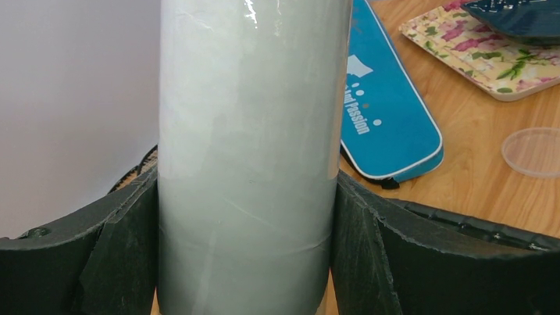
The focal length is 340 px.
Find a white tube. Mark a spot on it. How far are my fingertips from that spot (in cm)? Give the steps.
Where the fingertips would meet: pixel (246, 170), depth ≈ 14.9 cm
White tube: pixel (256, 6), depth ≈ 8.7 cm
Forward = object depth − fingertip depth = 8.7 − 14.9 = -6.2 cm
Right of the fingertips ≈ 0.3 cm
Down from the fingertips ≈ -4.9 cm
Distance = √(forward² + right² + down²) = √((-6.2)² + 0.3² + (-4.9)²) = 7.9 cm
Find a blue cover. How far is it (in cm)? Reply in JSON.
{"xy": [391, 141], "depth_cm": 41.3}
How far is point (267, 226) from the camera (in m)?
0.10
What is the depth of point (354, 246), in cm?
10.1
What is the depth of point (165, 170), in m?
0.10
